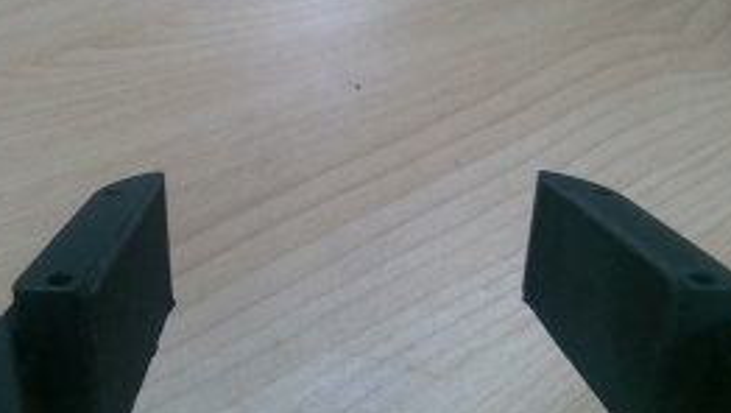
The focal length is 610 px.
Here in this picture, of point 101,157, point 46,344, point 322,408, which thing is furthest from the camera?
point 101,157

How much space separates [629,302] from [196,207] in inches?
5.57

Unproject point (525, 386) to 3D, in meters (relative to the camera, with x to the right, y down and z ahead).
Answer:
(0.043, 0.049, 0.174)

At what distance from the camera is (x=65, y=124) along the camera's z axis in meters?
0.207

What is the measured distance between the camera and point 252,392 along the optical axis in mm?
162

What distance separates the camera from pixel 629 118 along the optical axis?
24.2 centimetres

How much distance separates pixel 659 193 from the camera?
0.221m

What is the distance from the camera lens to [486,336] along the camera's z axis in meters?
0.181

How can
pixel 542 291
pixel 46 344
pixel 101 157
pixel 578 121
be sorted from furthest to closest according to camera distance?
pixel 578 121, pixel 101 157, pixel 542 291, pixel 46 344

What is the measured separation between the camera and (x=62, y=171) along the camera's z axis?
195 mm

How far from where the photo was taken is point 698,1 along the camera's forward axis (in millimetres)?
292

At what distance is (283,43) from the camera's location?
0.805 ft

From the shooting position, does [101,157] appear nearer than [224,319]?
No

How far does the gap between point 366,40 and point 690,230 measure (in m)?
0.136

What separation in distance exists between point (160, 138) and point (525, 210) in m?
0.128

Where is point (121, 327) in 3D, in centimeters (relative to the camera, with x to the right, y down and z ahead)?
(-3.2, 1.6, 7.7)

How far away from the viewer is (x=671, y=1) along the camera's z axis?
29.0 cm

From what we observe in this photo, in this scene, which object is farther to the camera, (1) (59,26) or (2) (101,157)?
(1) (59,26)

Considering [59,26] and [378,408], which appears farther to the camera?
[59,26]

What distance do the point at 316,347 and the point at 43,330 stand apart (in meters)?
0.111

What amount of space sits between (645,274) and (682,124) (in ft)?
0.610

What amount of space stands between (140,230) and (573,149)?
0.181 metres

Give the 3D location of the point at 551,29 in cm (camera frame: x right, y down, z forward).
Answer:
(7.8, -7.6, 26.9)
